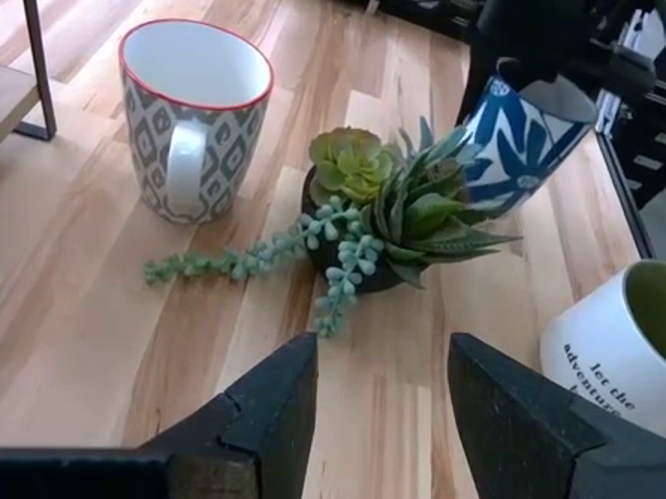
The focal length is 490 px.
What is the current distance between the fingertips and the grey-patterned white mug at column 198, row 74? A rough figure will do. 27 centimeters
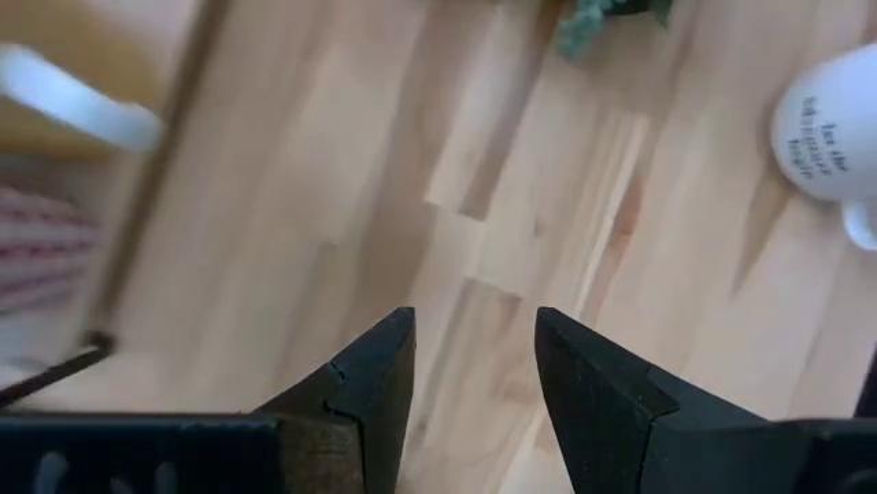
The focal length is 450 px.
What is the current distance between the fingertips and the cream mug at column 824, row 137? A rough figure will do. 30 centimeters
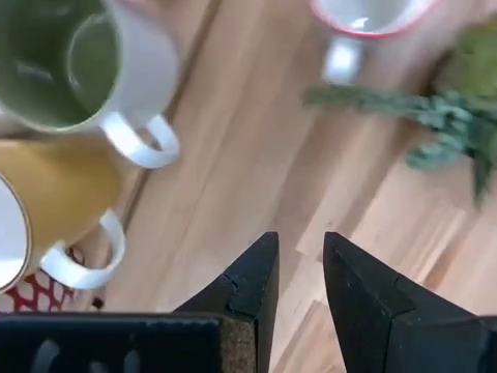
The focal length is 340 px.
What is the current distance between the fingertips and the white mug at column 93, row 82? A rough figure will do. 26 centimeters
